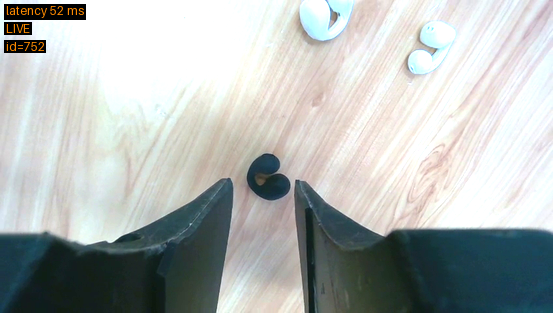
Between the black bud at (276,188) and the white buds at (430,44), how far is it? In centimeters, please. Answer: 11.8
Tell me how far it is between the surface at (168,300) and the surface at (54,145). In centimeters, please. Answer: 11.6
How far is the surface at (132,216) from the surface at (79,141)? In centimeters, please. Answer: 4.9
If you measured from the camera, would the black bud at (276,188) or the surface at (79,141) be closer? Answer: surface at (79,141)
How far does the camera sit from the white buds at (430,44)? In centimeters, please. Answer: 15.2
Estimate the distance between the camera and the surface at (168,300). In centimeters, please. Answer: 6.5
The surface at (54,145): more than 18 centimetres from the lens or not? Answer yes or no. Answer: No
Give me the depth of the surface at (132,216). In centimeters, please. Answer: 15.8
